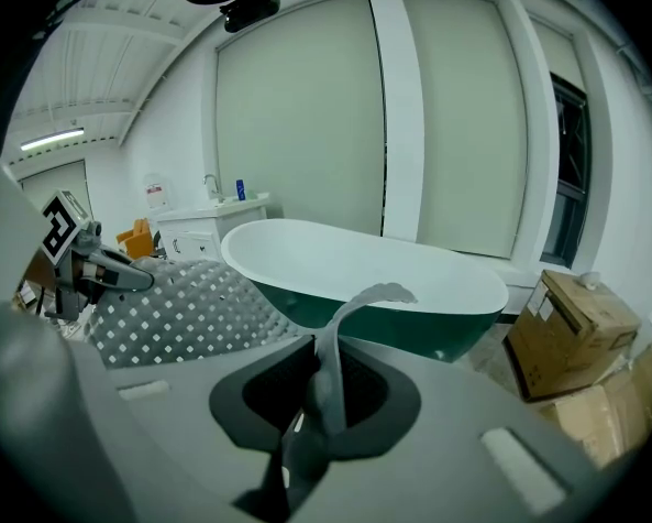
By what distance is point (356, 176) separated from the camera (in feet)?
3.06

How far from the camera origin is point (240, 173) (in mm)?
1133

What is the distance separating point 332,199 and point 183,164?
1.41m

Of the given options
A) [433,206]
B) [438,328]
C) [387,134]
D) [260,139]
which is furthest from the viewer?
[260,139]

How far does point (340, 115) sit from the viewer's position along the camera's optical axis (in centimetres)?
80.0

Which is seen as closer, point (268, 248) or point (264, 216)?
point (268, 248)

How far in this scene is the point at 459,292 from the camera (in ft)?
2.02

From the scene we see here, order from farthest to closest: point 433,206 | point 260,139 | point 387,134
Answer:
point 260,139 → point 433,206 → point 387,134

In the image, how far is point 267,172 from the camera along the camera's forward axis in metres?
1.08

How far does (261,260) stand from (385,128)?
3.255 ft

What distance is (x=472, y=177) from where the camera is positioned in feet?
2.21

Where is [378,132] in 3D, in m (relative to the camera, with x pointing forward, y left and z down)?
(0.789, -0.305, -0.742)

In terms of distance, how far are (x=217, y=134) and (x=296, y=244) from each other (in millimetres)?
1235

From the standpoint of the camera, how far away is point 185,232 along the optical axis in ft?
2.55

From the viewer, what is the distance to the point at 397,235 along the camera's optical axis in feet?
2.88

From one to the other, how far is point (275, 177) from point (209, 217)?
57.5 cm

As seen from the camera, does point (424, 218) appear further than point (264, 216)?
No

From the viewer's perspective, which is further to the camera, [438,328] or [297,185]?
[297,185]

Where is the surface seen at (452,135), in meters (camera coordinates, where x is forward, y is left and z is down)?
(0.626, -0.676, -0.666)

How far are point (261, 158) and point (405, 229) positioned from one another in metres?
1.09

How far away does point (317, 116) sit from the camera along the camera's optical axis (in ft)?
2.74

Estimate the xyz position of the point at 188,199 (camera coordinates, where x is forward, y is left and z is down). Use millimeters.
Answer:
(1216, 1264, -561)

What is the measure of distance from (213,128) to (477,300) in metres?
2.05
